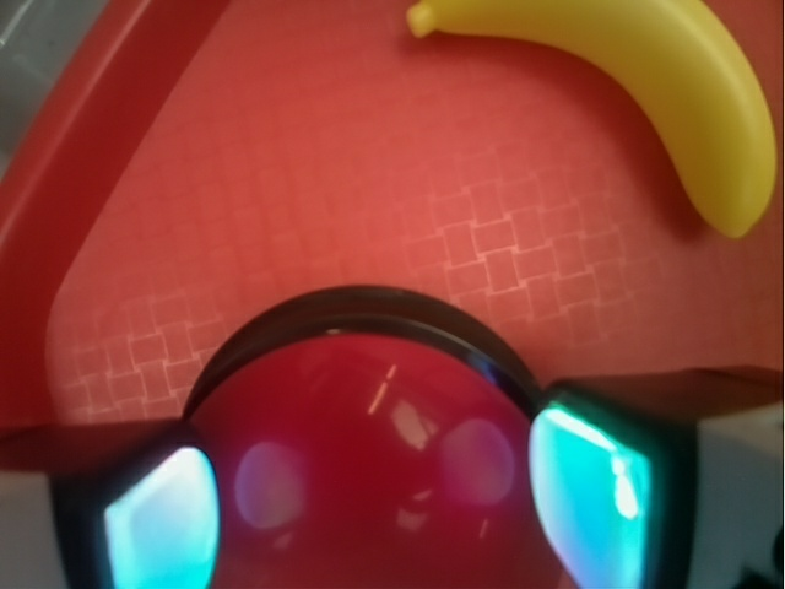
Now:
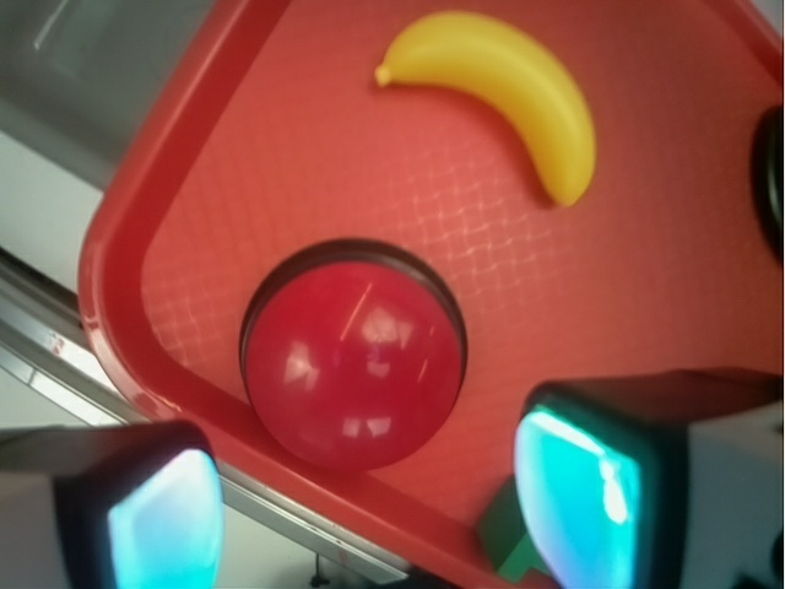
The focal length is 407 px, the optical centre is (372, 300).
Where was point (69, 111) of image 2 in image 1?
out of view
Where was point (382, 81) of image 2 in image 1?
[418, 30]
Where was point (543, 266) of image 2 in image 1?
[684, 338]
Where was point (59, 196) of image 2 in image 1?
out of view
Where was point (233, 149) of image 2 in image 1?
[186, 143]
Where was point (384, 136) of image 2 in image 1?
[423, 122]
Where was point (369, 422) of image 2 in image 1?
out of view
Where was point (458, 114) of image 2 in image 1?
[543, 87]
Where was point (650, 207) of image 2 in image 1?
out of view
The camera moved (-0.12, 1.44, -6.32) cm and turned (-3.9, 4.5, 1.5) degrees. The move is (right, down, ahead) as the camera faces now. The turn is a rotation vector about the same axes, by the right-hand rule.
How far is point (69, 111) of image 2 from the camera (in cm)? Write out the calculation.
Same point in image 1: out of view, so can't triangulate
Estimated depth ≈ 15.2 cm
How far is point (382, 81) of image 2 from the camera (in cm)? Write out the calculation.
Same point in image 1: (418, 30)
Lens distortion: too large to triangulate
Estimated depth ≈ 14.9 cm
